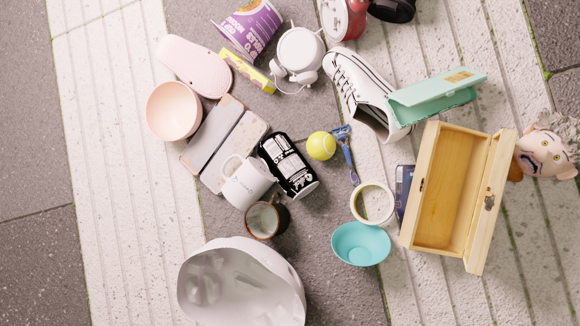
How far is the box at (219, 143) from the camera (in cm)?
101.1
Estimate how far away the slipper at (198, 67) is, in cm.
103.5
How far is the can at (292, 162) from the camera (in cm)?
92.7
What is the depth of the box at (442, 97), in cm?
79.0
